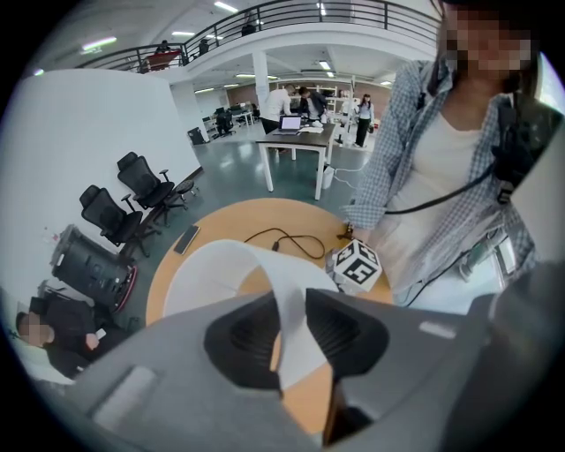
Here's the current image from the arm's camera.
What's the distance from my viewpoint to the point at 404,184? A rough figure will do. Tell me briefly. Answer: Close to 0.3 m.
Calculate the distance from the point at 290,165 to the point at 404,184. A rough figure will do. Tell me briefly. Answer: approx 2.2 m
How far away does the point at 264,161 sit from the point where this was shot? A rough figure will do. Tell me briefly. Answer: Somewhere near 1.5 m.
